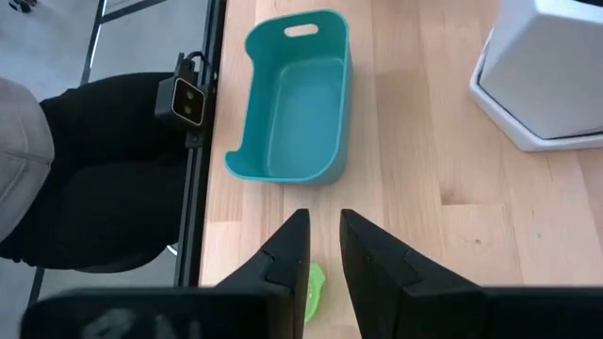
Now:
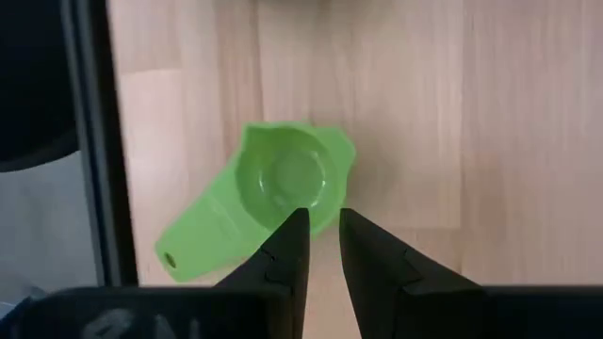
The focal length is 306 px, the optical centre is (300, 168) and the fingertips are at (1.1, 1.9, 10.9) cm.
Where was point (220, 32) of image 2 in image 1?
[264, 205]
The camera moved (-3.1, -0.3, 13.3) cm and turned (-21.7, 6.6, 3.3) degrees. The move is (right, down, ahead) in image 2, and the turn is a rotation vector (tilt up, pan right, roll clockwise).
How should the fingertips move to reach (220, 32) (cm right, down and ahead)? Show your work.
Same point in image 1: (264, 205)
Lens distortion: small
With the camera's turn undone = (264, 205) rotated by (21.7, -6.6, -3.3) degrees = (225, 90)
Shift in y = 90 − 32 = 58 px
Pixels from centre = 90 − 168 = -78 px
Depth = (focal length × move down − pixels from centre × move ahead) / shift = (306 × (-0.3) − (-78) × 13.3) / 58 = (-91.8 − (-1037.4)) / 58 = 945.6 / 58 = 16.3 cm
Right of the camera = (x − centre x) × depth / focal length = (220 − 300) × 16.3 / 306 = -4.3 cm
Down from the camera = (y − centre y) × depth / focal length = (32 − 168) × 16.3 / 306 = -7.2 cm
From the fingertips = (right, down, depth) − fingertips = (-4.3, -7.2, 16.3) − (1.1, 1.9, 10.9) = (-5.4, -9.1, 5.4) cm
If I closed now, would that point be between the fingertips? no
